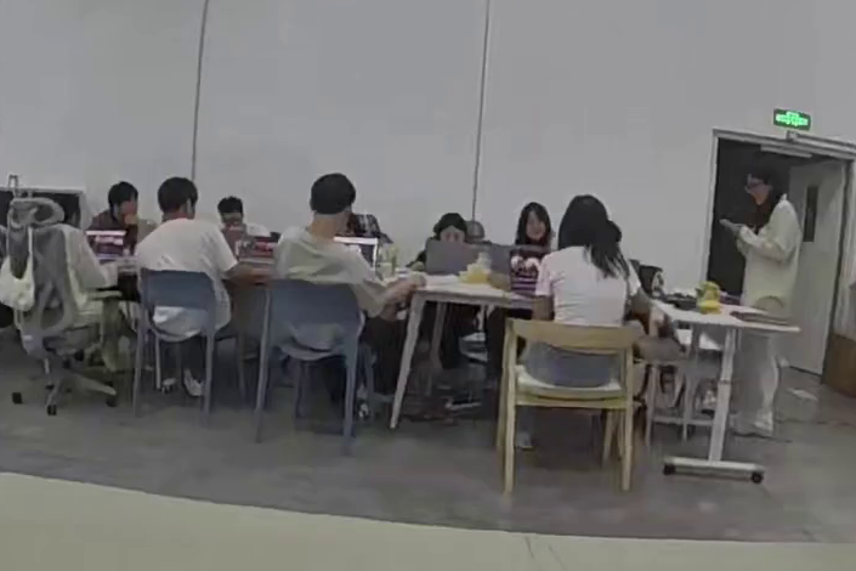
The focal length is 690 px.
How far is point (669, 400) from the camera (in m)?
4.13
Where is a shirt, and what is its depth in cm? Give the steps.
Location: (589, 293)
Edges: (536, 280), (629, 292)
Apparent size = sqrt((629 - 536)^2 + (292 - 280)^2) = 94 px
Real size ≈ 38.9 cm
Depth = focal length * real size / apparent size = 690 * 38.9 / 94 = 285.5 cm
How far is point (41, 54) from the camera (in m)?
5.51
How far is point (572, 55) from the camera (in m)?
5.52
